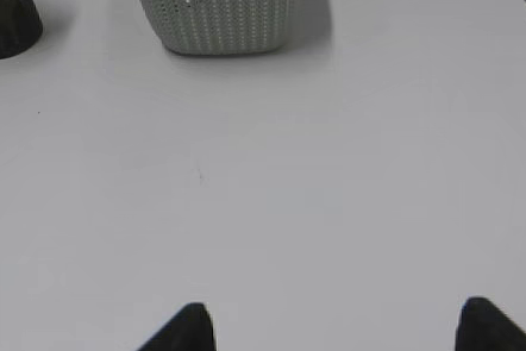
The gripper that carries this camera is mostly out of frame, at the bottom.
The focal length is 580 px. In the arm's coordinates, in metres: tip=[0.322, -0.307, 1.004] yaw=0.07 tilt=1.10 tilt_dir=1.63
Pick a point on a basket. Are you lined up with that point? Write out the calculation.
Basket: at (218, 13)
Where the gripper would land if lowered vertically: below the image
Offset right in the image ≈ -0.089 m
Offset up in the image ≈ 0.385 m
Image right, in the arm's axes = (cos(yaw), sin(yaw)) = (cos(0.07), sin(0.07)) = (0.998, 0.070)
Image up, in the arm's axes = (-sin(yaw), cos(yaw)) = (-0.070, 0.998)
Move = offset right * image right + offset up * image up = -0.089 * (0.998, 0.070) + 0.385 * (-0.070, 0.998) = (-0.116, 0.378) m
Target = tip + move = (0.322, -0.307) + (-0.116, 0.378) = (0.206, 0.071) m
Distance to move = sqrt((-0.116)^2 + 0.378^2) = 0.395 m
Lined up (within 0.02 m)? 0.395 >= 0.02, so no
